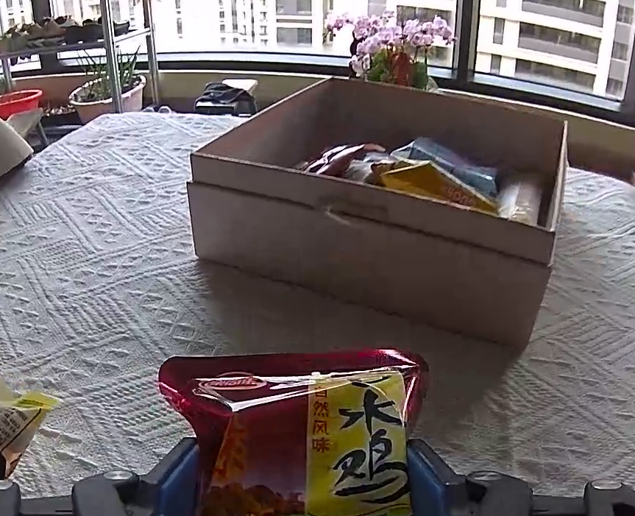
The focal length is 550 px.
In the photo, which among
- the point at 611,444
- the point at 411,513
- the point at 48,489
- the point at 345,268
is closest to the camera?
the point at 411,513

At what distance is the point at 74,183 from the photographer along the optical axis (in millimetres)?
435

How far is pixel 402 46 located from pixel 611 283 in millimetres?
1562

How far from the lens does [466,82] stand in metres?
1.993

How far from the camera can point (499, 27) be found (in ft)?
6.308

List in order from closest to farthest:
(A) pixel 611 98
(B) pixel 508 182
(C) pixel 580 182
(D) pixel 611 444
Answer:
(D) pixel 611 444
(B) pixel 508 182
(C) pixel 580 182
(A) pixel 611 98

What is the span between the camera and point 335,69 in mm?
2044

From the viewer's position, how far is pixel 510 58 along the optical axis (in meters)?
1.978

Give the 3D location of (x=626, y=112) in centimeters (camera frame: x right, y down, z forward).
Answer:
(118.8, -58.9, 183.6)

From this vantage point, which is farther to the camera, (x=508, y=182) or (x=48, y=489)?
(x=508, y=182)

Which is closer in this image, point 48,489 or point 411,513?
point 411,513

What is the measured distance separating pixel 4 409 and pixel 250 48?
231.5 centimetres

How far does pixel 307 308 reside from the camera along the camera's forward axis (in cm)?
29.3

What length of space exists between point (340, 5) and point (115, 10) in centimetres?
91.8

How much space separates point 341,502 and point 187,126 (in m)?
0.489

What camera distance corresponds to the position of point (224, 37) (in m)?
2.277

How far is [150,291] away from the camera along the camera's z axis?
30.6 centimetres

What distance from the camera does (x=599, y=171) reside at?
74.51 inches

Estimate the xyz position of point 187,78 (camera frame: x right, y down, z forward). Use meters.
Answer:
(-0.540, -0.772, 2.207)

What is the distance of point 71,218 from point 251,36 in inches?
82.27

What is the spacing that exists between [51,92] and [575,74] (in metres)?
2.341

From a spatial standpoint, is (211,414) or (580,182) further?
(580,182)

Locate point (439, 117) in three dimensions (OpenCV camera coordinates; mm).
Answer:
(96, -112, 416)
